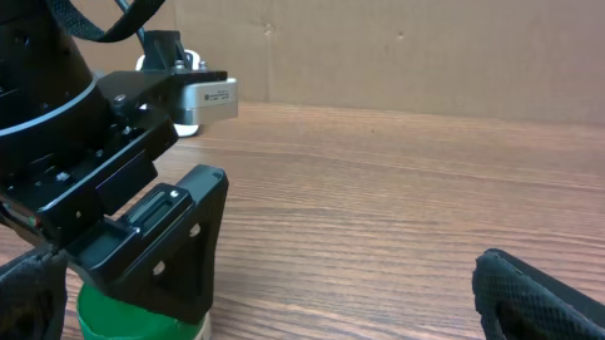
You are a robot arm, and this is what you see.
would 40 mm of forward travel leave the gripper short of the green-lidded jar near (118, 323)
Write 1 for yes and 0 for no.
1
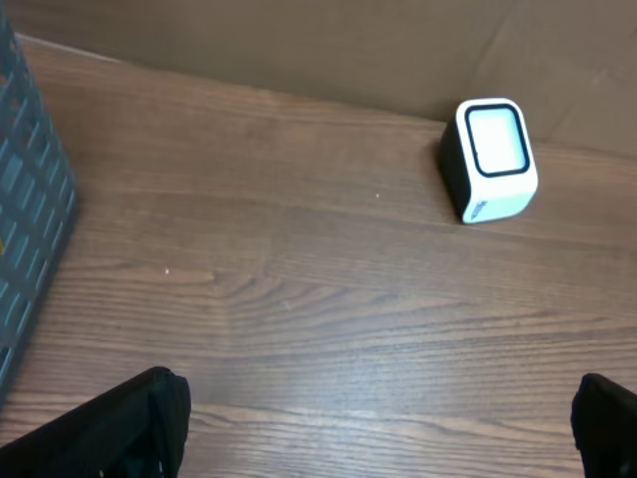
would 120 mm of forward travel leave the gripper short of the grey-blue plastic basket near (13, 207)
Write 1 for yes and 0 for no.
1
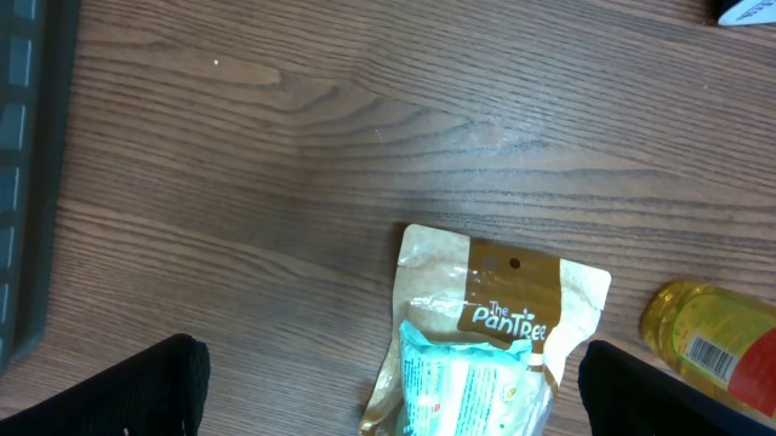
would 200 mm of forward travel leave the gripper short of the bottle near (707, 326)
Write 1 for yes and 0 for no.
0
